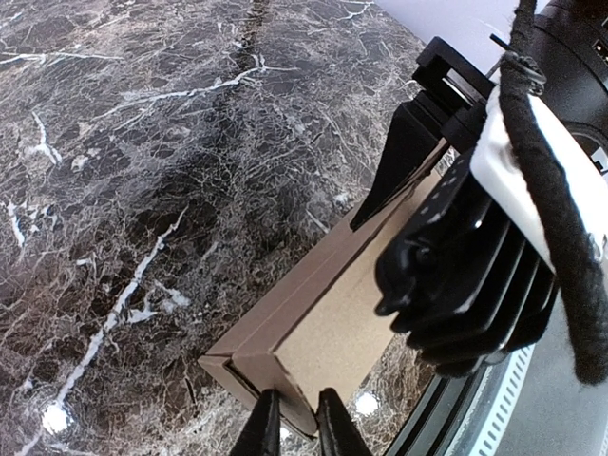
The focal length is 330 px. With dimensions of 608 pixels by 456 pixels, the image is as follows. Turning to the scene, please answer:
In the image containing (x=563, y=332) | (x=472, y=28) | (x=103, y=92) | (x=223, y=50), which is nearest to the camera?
(x=103, y=92)

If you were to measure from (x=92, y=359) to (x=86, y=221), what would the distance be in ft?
0.316

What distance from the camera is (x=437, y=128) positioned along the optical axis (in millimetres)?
112

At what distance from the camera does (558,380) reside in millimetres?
302

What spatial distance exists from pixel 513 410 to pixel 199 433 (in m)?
0.315

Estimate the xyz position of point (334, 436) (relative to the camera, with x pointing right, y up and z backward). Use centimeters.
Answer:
(0.9, -4.8, -6.5)

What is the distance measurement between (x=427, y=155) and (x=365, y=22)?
0.487 meters

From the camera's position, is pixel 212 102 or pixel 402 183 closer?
pixel 402 183

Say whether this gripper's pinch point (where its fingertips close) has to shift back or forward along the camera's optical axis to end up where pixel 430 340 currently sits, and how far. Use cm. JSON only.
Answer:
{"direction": "back", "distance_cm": 3.7}

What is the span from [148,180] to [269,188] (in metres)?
0.098

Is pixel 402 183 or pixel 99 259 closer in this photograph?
pixel 402 183

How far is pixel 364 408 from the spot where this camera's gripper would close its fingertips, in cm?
15.6

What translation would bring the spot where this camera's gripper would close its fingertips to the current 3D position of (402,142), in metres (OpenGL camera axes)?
(0.039, 0.088, -0.027)

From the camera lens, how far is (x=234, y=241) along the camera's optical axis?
0.776 feet

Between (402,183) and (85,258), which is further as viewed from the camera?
(85,258)

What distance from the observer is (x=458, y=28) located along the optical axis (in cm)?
50.5

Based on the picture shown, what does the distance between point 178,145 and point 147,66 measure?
0.109 m

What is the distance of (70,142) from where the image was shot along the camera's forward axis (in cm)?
21.8

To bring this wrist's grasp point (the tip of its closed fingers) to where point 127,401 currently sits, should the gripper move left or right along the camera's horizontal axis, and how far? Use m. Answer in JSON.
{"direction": "left", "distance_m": 0.108}

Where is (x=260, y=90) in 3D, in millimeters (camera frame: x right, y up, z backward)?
(-35, 141, -310)

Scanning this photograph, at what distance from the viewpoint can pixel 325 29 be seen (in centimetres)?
41.0

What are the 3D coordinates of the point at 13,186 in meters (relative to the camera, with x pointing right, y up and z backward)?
(-0.219, 0.033, -0.186)

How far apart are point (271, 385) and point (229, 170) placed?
190 mm

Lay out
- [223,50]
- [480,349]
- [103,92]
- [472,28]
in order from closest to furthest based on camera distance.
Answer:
1. [480,349]
2. [103,92]
3. [223,50]
4. [472,28]

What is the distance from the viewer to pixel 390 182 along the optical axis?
5.29 inches

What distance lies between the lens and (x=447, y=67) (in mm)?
98

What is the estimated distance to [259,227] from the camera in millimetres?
249
